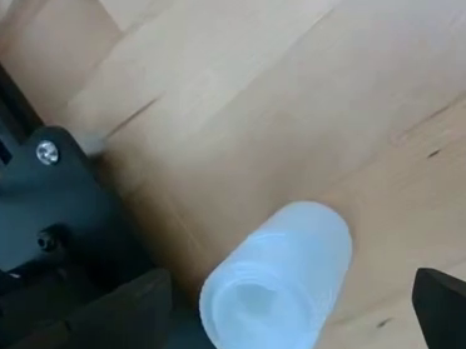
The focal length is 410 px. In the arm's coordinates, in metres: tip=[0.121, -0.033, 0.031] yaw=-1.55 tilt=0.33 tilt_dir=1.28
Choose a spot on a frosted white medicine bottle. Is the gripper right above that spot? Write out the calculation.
Frosted white medicine bottle: at (272, 302)
Spot straight below the gripper: (289, 290)
Offset right in the image: about -0.001 m
Offset up in the image: about 0.001 m
Image right, in the arm's axes = (cos(yaw), sin(yaw)) = (cos(-1.55), sin(-1.55)) = (0.021, -1.000)
Image up, in the arm's axes = (-sin(yaw), cos(yaw)) = (1.000, 0.021)
Move = offset right * image right + offset up * image up = -0.001 * (0.021, -1.000) + 0.001 * (1.000, 0.021) = (0.001, 0.001) m
Target = tip + move = (0.121, -0.033) + (0.001, 0.001) = (0.122, -0.032) m
Distance to move = sqrt(0.001^2 + 0.001^2) = 0.001 m
Lined up (within 0.02 m)? 0.001 < 0.02, so yes
